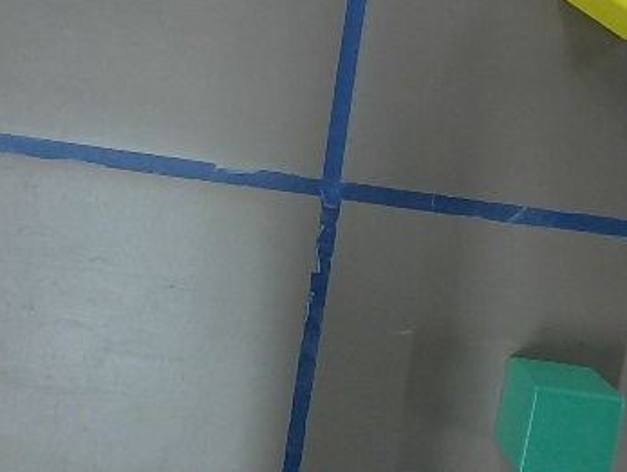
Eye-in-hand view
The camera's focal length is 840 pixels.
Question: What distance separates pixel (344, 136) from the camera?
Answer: 17.6 inches

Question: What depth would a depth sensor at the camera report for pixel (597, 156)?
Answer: 17.9 inches

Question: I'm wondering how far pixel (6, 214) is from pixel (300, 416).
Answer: 7.6 inches

